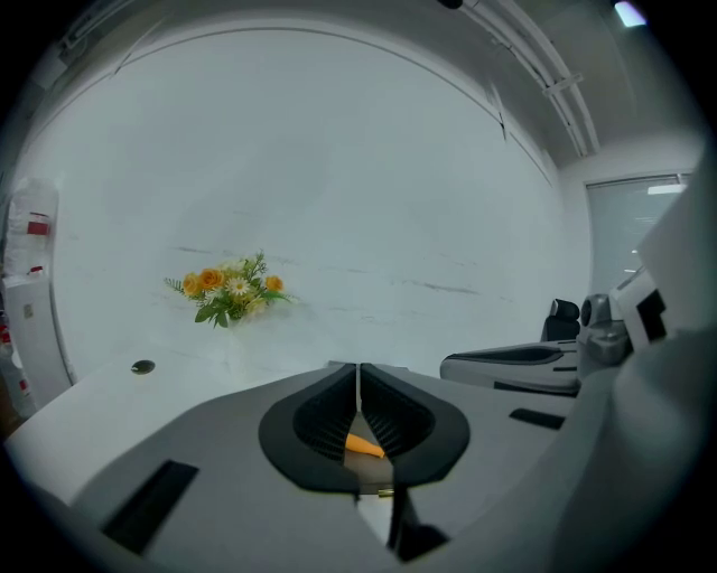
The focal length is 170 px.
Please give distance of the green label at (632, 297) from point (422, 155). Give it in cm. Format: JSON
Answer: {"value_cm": null}
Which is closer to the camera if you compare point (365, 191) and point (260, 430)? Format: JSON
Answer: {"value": "point (260, 430)"}
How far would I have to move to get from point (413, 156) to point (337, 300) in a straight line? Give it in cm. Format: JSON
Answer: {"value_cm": 53.2}
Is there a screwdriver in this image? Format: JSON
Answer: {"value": false}
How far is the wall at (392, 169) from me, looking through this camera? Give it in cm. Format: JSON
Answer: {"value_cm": 45.6}
